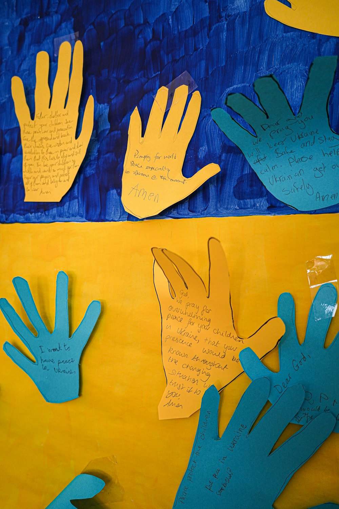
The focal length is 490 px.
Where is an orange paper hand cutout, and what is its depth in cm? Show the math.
Pixel: (200, 331)
Opposite edges: (199, 408), (208, 241)
Span in pixels = √((208 − 199)² + (408 − 241)²) = 167 px
Real span ≈ 17.0 cm
Distance = focal length × real span / span in pixels = 490 × 17.0 / 167 = 49.9 cm
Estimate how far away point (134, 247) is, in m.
0.546
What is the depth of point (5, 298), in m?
0.612
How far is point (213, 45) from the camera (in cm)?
50.9
